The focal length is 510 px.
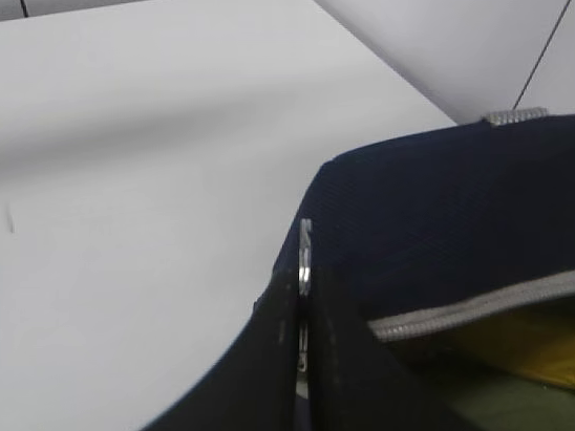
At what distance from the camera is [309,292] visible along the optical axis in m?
0.10

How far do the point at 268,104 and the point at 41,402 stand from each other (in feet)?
1.17

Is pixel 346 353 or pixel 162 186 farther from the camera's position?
pixel 162 186

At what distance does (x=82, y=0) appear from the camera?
66.8 centimetres

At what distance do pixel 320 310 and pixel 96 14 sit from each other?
2.213 feet

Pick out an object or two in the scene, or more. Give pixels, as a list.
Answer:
- banana (557, 357)

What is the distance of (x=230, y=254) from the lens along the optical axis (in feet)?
1.36

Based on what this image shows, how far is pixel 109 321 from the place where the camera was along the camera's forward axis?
0.37 meters

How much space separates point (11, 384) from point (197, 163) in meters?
0.23

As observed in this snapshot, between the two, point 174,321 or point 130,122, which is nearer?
point 174,321

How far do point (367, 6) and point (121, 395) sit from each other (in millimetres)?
567

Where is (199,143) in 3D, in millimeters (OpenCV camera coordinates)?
(-86, -71, 507)

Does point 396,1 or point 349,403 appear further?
point 396,1

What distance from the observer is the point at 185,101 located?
0.55m

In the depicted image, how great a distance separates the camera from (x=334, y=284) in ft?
0.35

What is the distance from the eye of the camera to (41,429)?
31.8 centimetres

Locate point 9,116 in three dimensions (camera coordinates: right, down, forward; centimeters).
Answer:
(-26.8, -9.6, 51.0)

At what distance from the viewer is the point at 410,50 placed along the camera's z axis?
63.6cm
